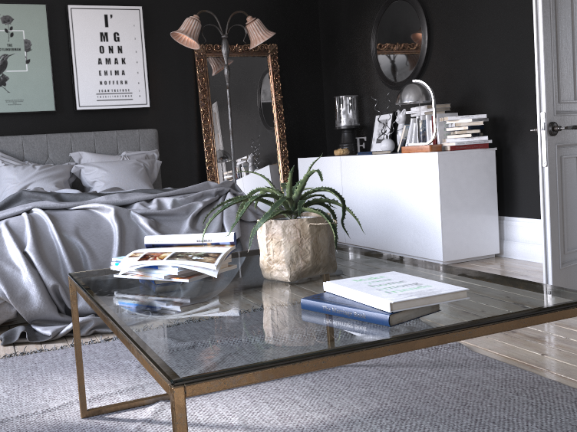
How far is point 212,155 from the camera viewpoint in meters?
7.36

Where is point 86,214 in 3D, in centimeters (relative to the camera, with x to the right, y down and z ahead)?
(-134, -1, 446)

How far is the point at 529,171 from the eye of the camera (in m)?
5.27

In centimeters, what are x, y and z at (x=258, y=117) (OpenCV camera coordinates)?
(-34, -111, 760)

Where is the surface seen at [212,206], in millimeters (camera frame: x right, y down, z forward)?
(-532, -68, 4763)

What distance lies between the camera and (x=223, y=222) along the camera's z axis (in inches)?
182

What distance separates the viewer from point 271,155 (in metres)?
7.65

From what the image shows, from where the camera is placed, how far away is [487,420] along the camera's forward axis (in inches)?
93.0

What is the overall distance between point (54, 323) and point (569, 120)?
10.5 feet

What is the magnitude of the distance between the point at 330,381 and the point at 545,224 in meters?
1.72

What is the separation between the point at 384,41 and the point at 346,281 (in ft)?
17.7

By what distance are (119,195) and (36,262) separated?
0.99 m

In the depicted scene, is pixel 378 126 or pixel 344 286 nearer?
pixel 344 286

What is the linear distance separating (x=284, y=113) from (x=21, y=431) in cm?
579

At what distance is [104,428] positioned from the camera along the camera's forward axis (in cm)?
246

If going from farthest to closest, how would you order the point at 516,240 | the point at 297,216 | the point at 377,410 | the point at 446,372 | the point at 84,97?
the point at 84,97
the point at 516,240
the point at 446,372
the point at 377,410
the point at 297,216

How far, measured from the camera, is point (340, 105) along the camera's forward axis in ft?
23.5

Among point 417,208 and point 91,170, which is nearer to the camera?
point 417,208

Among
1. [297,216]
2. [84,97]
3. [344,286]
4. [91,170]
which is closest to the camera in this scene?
[344,286]

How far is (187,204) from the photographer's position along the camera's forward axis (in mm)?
4632

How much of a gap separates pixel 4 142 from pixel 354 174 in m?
3.36

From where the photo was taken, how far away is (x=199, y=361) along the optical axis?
4.38ft

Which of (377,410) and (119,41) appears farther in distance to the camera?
(119,41)
